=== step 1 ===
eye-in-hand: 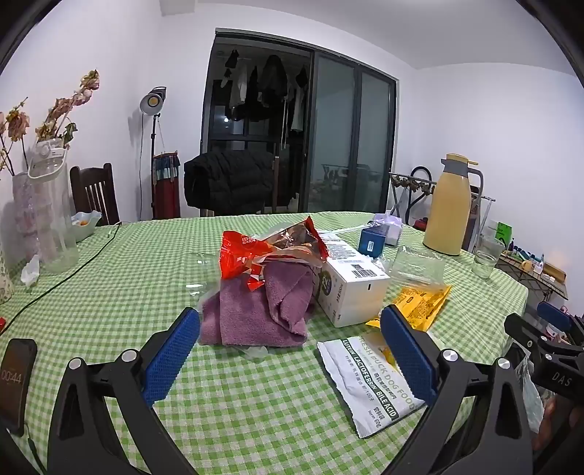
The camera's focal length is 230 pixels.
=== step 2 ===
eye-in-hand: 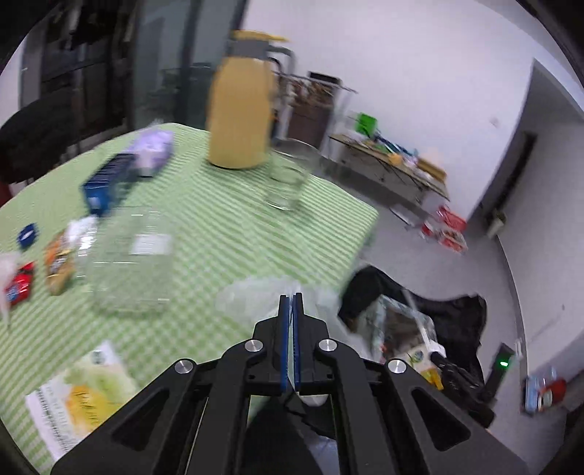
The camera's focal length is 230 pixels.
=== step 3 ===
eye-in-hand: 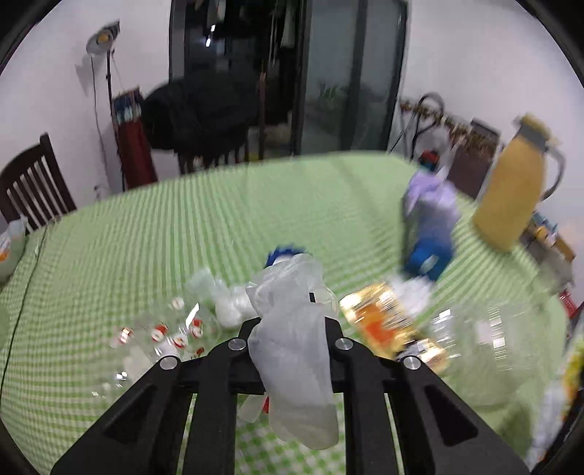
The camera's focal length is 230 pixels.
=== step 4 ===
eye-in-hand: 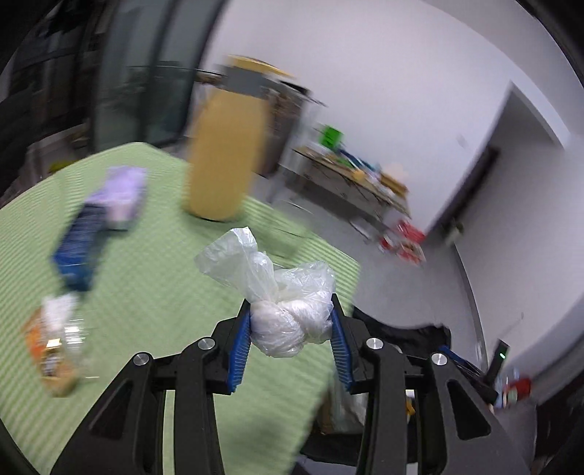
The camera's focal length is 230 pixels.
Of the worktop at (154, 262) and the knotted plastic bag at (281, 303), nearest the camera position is the knotted plastic bag.
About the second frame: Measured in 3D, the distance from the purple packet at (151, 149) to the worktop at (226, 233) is 0.26 m.
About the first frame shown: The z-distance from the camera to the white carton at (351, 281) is 0.25 m.
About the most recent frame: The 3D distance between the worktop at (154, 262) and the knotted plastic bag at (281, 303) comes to 0.29 m.
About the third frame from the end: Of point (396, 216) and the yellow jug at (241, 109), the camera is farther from point (396, 216).
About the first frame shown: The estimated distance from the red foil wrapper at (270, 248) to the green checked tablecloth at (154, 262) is 0.28 m.
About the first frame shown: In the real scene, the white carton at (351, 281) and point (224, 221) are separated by 0.54 m, point to point.
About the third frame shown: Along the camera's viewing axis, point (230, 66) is 2.35 m out.
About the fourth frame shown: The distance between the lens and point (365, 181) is 1.85 m.
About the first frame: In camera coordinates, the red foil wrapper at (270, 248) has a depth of 0.28 m.
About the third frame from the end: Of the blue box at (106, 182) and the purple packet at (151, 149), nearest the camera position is the blue box.
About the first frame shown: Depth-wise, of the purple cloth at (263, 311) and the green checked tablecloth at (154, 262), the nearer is the purple cloth.
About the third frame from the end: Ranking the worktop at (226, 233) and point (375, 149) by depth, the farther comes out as point (375, 149).
